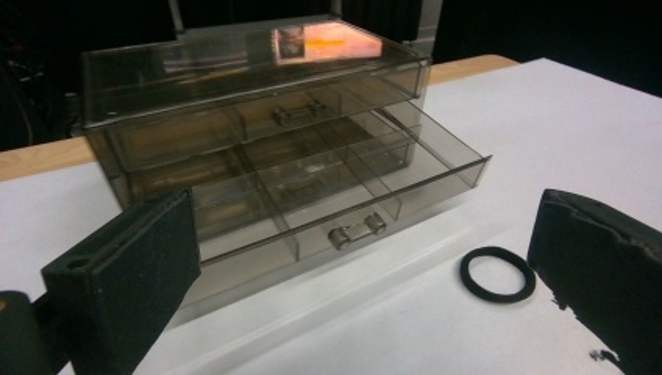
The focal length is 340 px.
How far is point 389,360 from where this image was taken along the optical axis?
0.188 meters

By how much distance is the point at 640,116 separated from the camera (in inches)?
16.66

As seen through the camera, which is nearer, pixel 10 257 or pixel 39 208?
pixel 10 257

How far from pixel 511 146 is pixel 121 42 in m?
1.654

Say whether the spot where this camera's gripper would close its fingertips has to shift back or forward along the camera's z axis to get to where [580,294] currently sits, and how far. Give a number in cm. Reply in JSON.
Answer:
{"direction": "back", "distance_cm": 4.1}

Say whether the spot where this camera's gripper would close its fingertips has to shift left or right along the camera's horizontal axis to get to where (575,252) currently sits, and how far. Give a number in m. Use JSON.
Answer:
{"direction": "right", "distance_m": 0.044}

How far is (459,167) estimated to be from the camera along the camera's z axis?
22.5 cm

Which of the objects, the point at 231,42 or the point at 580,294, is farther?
the point at 231,42

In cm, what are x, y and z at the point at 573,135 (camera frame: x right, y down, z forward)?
(27.6, -6.0, 38.3)

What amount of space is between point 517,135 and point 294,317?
0.321 metres

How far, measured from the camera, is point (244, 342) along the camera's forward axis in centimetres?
19.3

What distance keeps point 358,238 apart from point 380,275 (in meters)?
0.048

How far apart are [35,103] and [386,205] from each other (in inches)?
61.35

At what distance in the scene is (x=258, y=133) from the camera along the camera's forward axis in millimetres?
221

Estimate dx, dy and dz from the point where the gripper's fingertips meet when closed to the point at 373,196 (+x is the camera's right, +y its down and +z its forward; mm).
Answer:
(27, 0, 179)

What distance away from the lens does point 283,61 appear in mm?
244

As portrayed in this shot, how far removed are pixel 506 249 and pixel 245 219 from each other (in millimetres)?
196

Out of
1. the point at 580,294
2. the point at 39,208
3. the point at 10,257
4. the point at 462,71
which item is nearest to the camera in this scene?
the point at 580,294

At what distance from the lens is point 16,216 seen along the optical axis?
0.863 ft

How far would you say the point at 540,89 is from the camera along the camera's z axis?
0.478 meters

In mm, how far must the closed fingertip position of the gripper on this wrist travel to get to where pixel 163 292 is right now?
63

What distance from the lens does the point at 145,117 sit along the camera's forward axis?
0.589 ft

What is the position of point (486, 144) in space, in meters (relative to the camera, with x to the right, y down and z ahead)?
(0.166, -0.047, 0.362)

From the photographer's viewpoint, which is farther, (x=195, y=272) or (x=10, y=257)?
(x=10, y=257)

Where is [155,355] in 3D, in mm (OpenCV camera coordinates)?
(-97, 93, 186)

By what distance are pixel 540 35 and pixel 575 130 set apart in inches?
33.27

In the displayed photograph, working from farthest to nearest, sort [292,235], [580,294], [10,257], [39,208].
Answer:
[39,208], [10,257], [292,235], [580,294]
